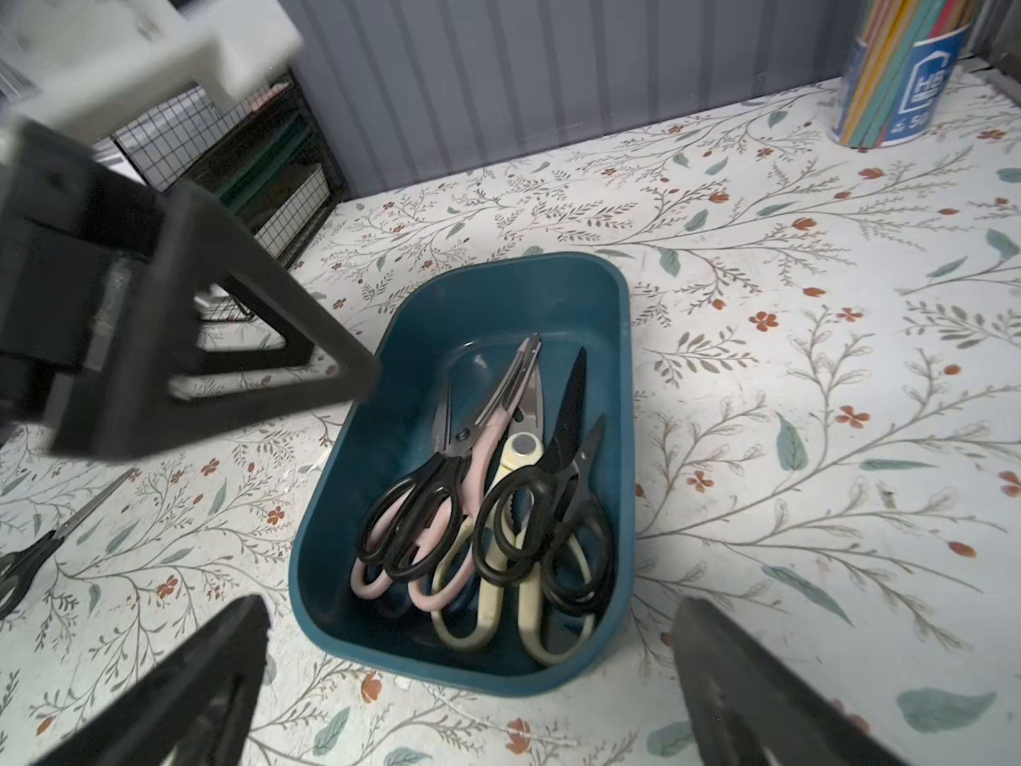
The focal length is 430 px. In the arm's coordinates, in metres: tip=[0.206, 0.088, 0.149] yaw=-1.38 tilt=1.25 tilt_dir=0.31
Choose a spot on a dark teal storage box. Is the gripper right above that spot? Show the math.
Dark teal storage box: pixel (461, 323)
Spot straight below the gripper: (547, 693)
Offset right in the image ≈ -0.052 m
Offset up in the image ≈ 0.244 m
Image right, in the arm's axes = (cos(yaw), sin(yaw)) = (cos(-1.38), sin(-1.38)) = (0.190, -0.982)
Image up, in the arm's axes = (-sin(yaw), cos(yaw)) = (0.982, 0.190)
Move = offset right × image right + offset up × image up = -0.052 × (0.190, -0.982) + 0.244 × (0.982, 0.190) = (0.230, 0.097) m
Target = tip + move = (0.206, 0.088) + (0.230, 0.097) = (0.436, 0.185) m
Distance to move = √(0.230² + 0.097²) = 0.250 m
Lined up (within 0.02 m)? 0.250 ≥ 0.02, so no
